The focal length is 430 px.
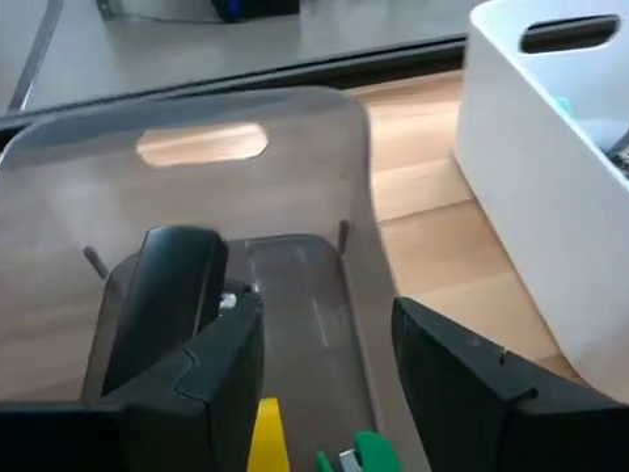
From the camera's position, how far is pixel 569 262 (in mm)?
178

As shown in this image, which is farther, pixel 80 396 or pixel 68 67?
pixel 68 67

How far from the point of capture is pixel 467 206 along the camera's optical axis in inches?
9.98

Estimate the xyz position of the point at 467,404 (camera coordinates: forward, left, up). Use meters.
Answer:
(0.071, -0.025, -0.028)

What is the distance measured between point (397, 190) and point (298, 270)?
8.3cm

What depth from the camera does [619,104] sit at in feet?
0.90

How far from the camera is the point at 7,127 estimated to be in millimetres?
286

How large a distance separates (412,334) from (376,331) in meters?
0.12

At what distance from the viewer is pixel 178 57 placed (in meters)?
2.09

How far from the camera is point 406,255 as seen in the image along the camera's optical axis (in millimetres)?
232

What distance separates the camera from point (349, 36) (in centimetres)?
223.6

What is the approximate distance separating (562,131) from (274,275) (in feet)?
0.48

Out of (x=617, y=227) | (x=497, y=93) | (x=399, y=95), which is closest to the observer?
(x=617, y=227)

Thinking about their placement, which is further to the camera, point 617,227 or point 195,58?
point 195,58

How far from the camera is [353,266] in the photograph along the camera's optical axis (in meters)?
0.23

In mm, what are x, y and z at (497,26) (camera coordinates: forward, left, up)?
(242, -102, 117)

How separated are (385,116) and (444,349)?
0.849 feet
